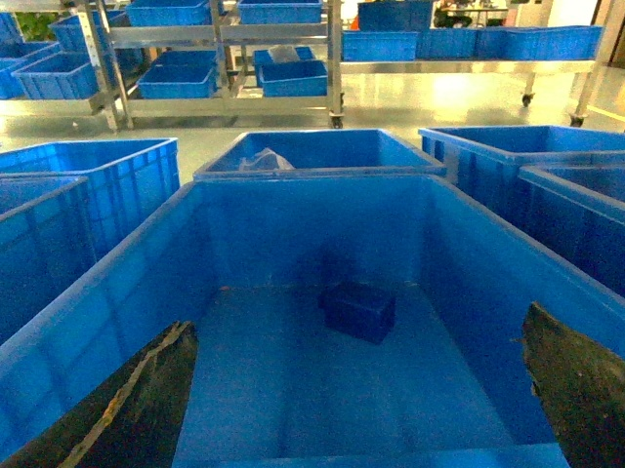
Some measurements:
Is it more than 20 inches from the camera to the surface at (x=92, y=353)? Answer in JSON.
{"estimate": false}
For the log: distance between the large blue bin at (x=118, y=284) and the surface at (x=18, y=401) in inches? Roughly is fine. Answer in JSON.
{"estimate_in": 4}
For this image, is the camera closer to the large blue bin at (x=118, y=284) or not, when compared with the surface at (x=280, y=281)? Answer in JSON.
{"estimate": true}
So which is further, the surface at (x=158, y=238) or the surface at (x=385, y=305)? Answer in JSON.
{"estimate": "surface at (x=385, y=305)"}
